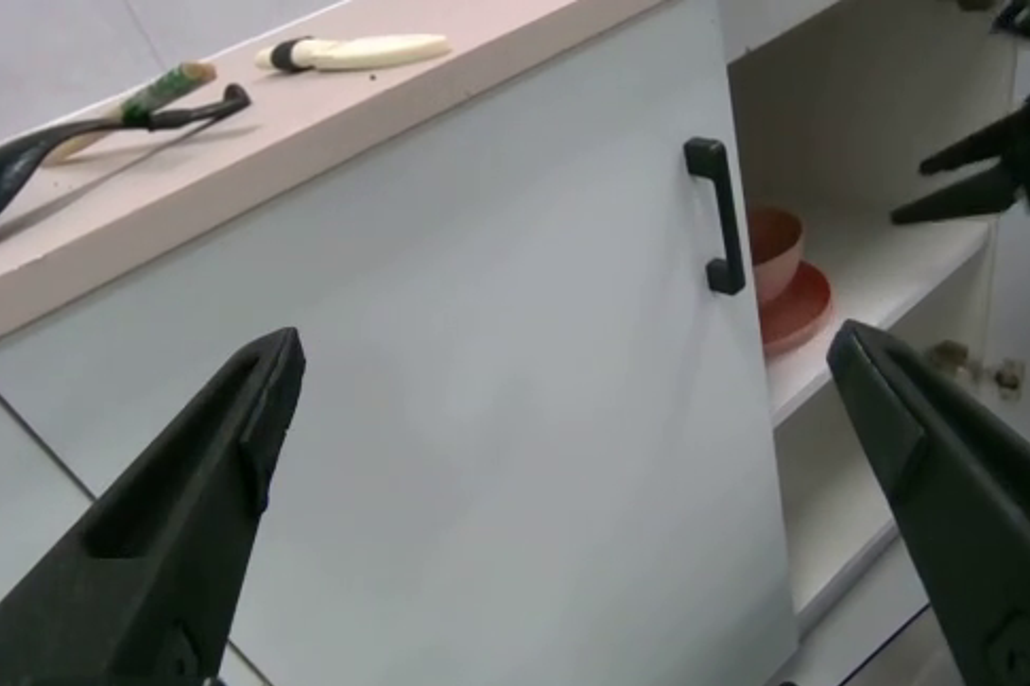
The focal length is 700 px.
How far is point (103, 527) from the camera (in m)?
0.084
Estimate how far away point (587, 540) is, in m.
0.469
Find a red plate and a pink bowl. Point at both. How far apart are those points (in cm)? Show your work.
Red plate: pixel (795, 315), depth ≈ 66.5 cm
Pink bowl: pixel (776, 226), depth ≈ 70.9 cm
Offset across the image ≈ 9.5 cm
Depth offset = 70.9 − 66.5 = 4.4 cm
Straight-line distance = √(offset across the image² + depth offset²) = √(9.5² + 4.4²) = 10.5 cm
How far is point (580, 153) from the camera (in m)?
0.365
